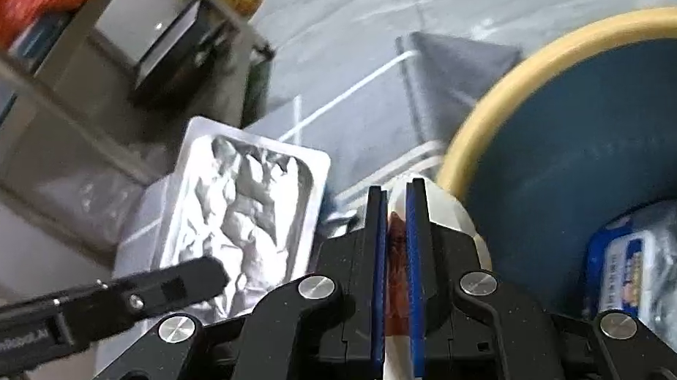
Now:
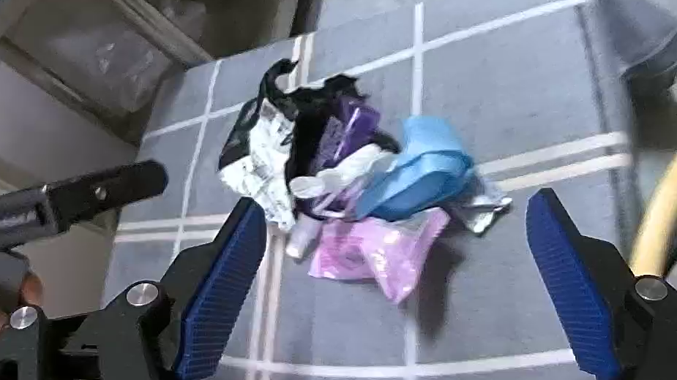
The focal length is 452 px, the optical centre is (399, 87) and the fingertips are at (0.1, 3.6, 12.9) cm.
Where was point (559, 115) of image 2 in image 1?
[389, 142]
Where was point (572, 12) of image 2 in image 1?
[398, 66]
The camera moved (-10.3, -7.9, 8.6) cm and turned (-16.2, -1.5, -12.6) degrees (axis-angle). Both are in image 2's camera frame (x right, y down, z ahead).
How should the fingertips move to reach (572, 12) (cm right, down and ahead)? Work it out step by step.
Same point in image 1: (398, 66)
Lens distortion: too large to triangulate
Depth by eye ≈ 32.0 cm
Right of the camera ≈ 13.1 cm
Down from the camera ≈ -5.7 cm
From the fingertips = (right, down, depth) − fingertips = (13.1, -5.7, 32.0) − (0.1, 3.6, 12.9) = (13.0, -9.3, 19.1) cm
Between the fingers? no
